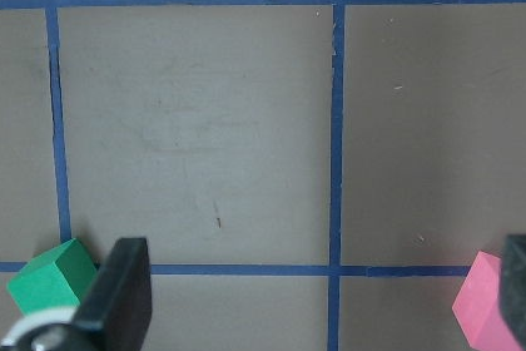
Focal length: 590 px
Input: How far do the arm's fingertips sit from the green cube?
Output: 38.5 cm
